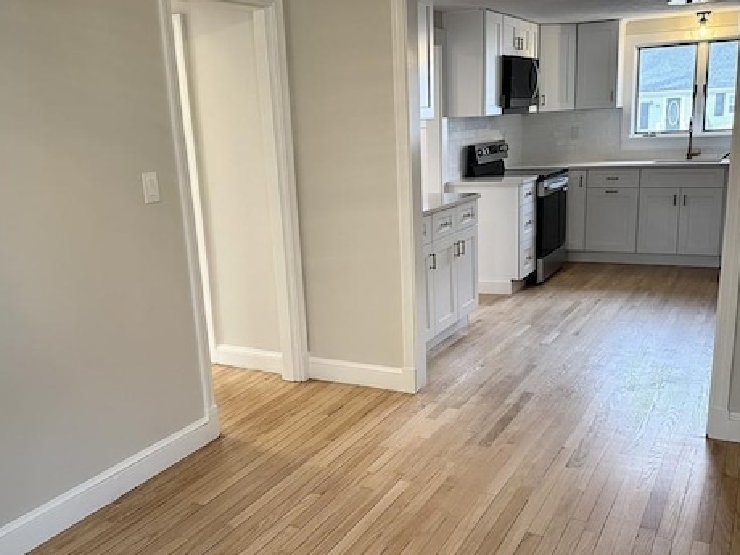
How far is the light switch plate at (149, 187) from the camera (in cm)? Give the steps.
Endpoints: (148, 171), (152, 203)
Actual size ≈ 13.6 cm
Size in pixels = √((152 - 148)² + (203 - 171)²) = 32 px
Focal length ≈ 700 px
Depth = focal length × actual size / size in pixels = 700 × 13.6 / 32 = 297.5 cm
